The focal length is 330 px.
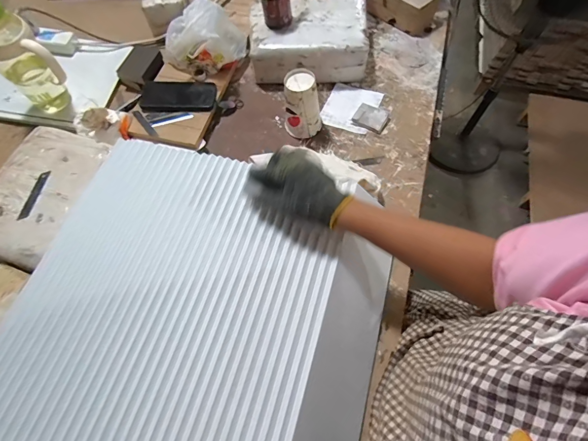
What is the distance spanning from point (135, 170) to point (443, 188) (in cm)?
133.0

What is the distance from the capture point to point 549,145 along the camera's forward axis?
154.9 centimetres

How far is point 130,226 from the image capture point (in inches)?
22.69

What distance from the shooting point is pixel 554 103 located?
1.631m

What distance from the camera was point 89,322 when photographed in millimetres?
508

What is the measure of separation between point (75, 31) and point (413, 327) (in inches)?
41.33

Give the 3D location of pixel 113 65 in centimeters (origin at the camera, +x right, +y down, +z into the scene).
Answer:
(-45.7, -39.3, 83.9)

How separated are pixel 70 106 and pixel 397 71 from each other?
31.46 inches

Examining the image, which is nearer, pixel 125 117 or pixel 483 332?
pixel 483 332

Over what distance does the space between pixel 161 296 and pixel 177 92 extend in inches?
19.37

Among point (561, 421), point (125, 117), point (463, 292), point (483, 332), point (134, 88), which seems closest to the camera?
point (561, 421)

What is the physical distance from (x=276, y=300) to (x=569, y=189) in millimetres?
1665

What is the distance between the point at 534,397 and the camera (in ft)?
0.614

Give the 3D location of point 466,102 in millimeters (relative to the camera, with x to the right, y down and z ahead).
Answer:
(895, -616, 1719)

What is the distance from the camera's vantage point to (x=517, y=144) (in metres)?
1.635

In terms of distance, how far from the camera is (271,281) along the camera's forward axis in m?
0.516

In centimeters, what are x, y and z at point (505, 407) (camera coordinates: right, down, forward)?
(12.6, 11.1, 19.7)

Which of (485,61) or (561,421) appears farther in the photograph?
(485,61)

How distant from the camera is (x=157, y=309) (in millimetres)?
525

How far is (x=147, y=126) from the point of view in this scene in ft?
2.425

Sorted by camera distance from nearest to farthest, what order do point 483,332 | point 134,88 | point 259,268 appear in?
point 483,332 → point 259,268 → point 134,88

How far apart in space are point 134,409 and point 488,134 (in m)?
1.789

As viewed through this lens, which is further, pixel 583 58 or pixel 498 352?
pixel 583 58
